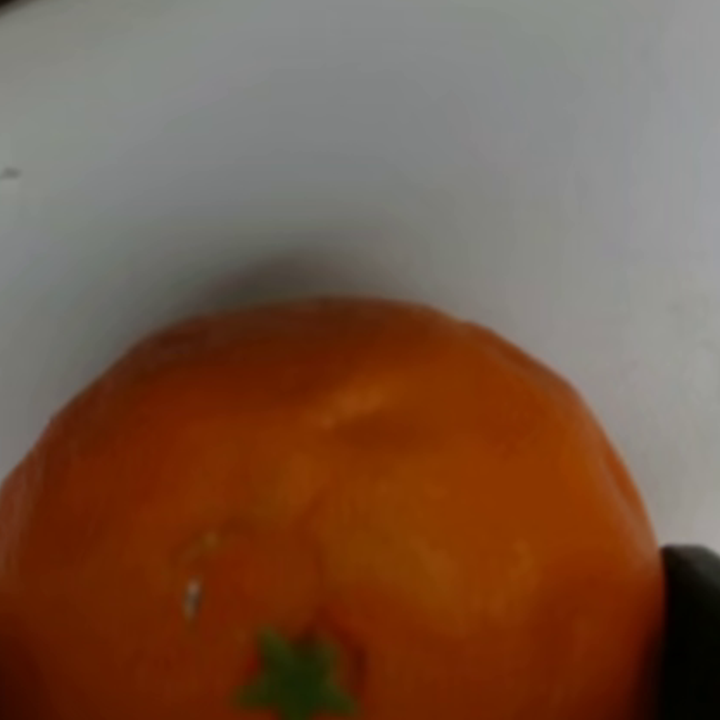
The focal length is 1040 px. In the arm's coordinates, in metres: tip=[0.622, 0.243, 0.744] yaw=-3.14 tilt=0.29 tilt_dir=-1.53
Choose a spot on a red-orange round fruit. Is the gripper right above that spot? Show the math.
Red-orange round fruit: pixel (327, 520)
Where the gripper would land: (309, 588)
Offset right in the picture ≈ 0.000 m
Offset up in the picture ≈ 0.019 m
Picture right, in the arm's axes = (cos(yaw), sin(yaw)) = (cos(-3.14), sin(-3.14)) = (-1.000, -0.002)
Picture up, in the arm's axes = (-sin(yaw), cos(yaw)) = (0.002, -1.000)
Move = offset right × picture right + offset up × picture up = 0.000 × (-1.000, -0.002) + 0.019 × (0.002, -1.000) = (0.000, -0.019) m
Target = tip + move = (0.622, 0.243) + (0.000, -0.019) = (0.622, 0.224) m
Distance to move = √(0.000² + (-0.019)²) = 0.019 m
Lined up (within 0.02 m)? 0.019 < 0.02, so yes
